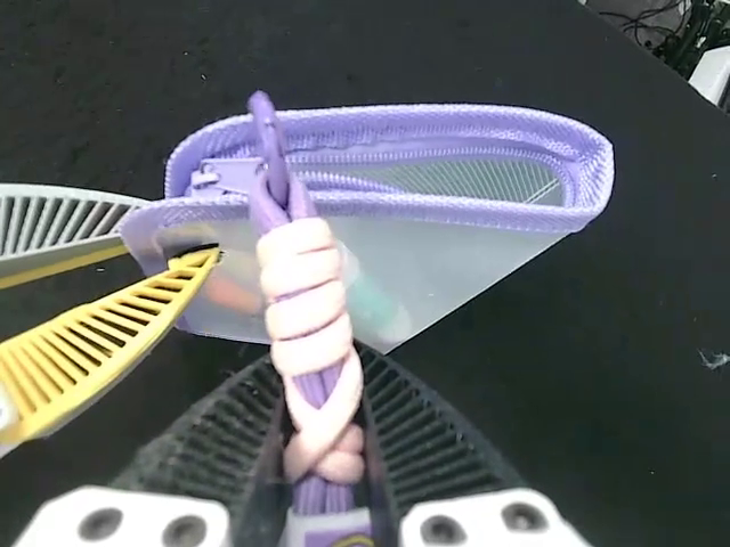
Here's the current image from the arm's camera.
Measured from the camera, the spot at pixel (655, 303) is 14.1 inches away.
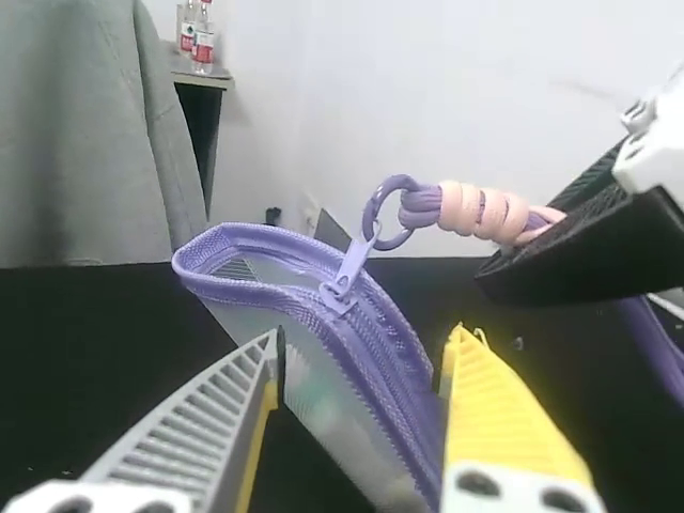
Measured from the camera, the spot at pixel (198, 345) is 16.2 inches away.
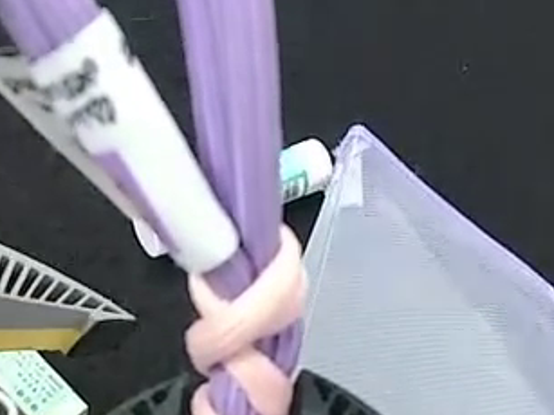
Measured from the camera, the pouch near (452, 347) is 12.0 inches away.
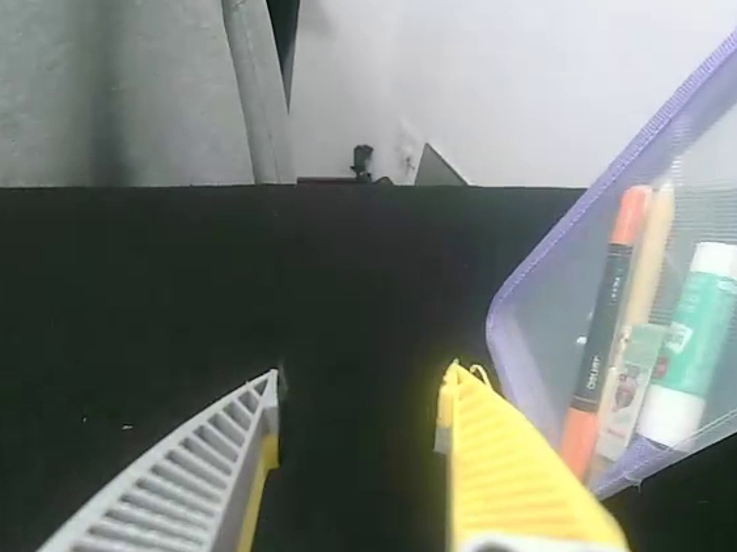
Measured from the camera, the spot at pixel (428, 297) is 15.7 inches away.
